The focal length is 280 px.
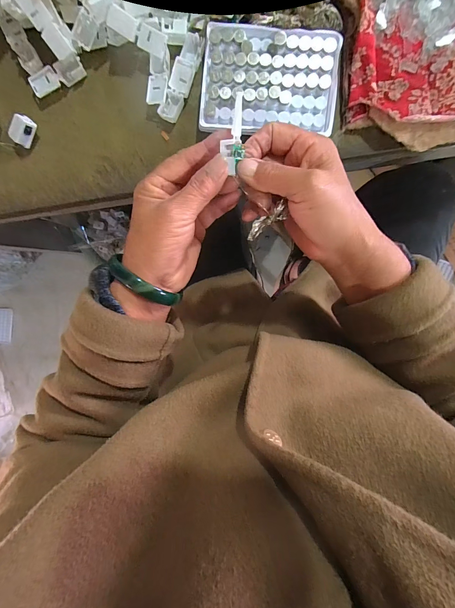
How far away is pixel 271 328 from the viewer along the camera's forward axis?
325 millimetres

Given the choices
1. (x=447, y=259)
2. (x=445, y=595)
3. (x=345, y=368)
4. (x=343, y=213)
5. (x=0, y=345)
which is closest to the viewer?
(x=445, y=595)

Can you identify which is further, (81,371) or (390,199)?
(390,199)

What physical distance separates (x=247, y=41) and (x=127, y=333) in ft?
0.956

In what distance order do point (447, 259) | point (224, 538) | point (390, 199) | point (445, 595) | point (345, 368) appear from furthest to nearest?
point (447, 259)
point (390, 199)
point (345, 368)
point (224, 538)
point (445, 595)

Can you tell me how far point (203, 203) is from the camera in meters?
0.225

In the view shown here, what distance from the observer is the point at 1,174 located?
310 millimetres

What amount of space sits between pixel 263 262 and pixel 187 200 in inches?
31.45

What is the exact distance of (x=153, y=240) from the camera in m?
0.219

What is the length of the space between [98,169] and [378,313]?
0.314 metres

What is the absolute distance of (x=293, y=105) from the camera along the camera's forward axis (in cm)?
27.6

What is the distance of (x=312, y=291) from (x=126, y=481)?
0.897 feet

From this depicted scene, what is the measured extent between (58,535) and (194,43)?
15.68 inches

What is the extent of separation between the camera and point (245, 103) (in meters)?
0.277

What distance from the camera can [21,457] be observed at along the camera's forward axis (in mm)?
233

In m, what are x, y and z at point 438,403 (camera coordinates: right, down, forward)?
(0.181, 0.085, 0.243)

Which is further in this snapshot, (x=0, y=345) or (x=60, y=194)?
(x=0, y=345)

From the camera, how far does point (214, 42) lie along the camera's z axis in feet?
0.885

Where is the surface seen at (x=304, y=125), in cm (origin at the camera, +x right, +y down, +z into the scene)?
(7.5, -17.6, 27.9)

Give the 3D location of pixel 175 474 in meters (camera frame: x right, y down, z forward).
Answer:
(-0.033, 0.107, 0.179)

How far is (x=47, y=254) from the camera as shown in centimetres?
98.7

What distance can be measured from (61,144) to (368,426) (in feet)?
1.268
